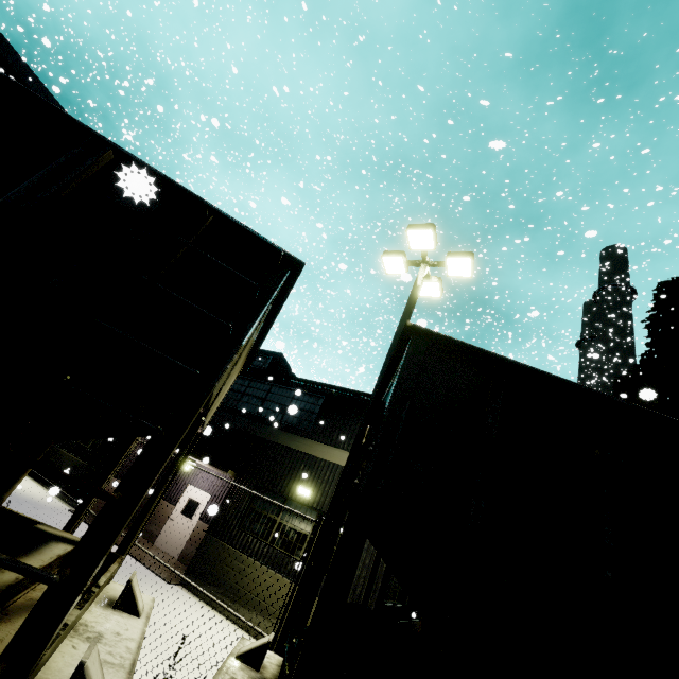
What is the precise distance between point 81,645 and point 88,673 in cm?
85

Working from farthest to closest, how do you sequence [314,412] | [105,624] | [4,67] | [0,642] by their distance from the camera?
[4,67] → [314,412] → [105,624] → [0,642]

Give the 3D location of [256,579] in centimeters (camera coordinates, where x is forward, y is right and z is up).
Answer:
(1008, -247, -713)

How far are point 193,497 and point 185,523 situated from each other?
1025 mm

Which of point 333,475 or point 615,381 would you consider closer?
point 333,475

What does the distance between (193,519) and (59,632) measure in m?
14.1

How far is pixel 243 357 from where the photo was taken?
12.3 feet

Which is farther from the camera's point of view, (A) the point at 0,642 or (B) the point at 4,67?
(B) the point at 4,67

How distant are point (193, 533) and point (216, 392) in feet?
45.7

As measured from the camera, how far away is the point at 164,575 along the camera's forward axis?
1077 cm

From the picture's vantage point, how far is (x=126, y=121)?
1173 cm

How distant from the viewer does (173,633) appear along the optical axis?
24.2 feet

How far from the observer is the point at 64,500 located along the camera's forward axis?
14172mm

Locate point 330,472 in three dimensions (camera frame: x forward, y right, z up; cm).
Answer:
(1134, -30, -445)

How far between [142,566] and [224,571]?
2754mm

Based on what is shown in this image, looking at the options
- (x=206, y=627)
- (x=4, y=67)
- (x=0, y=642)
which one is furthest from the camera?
(x=4, y=67)

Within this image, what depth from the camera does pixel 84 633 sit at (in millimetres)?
2572

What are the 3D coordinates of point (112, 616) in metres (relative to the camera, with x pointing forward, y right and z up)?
(3.01, -2.01, -2.46)

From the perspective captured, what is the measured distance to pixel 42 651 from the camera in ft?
4.83

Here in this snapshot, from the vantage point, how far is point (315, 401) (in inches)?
528

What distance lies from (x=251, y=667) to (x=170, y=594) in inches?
331

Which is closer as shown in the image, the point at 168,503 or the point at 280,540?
the point at 280,540

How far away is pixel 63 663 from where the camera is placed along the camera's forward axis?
2.16 m
